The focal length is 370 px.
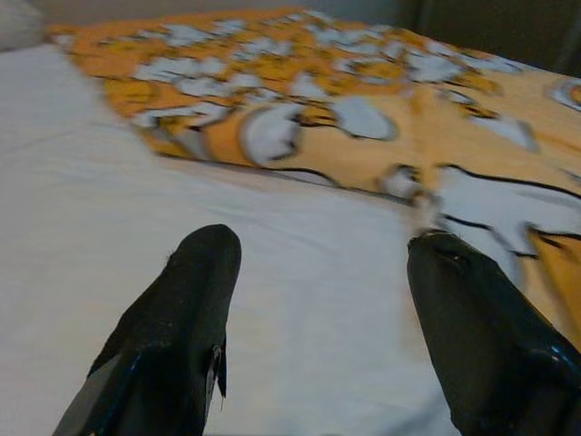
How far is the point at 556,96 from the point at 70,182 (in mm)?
840

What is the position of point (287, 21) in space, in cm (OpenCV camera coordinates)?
(-2.0, -61.7, 115.0)

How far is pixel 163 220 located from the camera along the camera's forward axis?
0.407 m

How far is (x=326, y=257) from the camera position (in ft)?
1.216

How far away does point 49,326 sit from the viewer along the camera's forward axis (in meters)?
0.300

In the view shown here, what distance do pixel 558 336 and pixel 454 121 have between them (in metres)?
0.501

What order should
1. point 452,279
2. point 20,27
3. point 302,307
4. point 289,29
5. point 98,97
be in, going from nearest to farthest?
point 452,279 < point 302,307 < point 98,97 < point 20,27 < point 289,29

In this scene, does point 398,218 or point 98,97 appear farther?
point 98,97

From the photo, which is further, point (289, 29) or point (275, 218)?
point (289, 29)

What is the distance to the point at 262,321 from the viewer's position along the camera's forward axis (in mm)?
311

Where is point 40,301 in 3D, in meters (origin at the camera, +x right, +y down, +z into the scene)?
(-0.220, 0.071, 0.319)

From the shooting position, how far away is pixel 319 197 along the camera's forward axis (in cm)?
44.3

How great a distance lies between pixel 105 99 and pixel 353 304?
571 mm

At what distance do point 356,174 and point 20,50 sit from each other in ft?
2.938

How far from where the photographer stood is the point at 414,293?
0.100 m

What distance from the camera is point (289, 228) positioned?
0.402 m

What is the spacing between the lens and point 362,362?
0.938 ft

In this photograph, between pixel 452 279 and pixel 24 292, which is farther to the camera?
pixel 24 292

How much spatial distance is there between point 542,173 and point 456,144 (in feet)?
0.319

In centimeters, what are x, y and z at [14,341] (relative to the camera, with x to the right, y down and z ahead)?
(-21.9, 9.6, 28.8)

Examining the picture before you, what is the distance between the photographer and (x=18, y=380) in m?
0.266

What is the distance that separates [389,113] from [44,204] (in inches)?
18.50

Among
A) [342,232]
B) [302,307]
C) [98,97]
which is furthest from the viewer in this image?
[98,97]
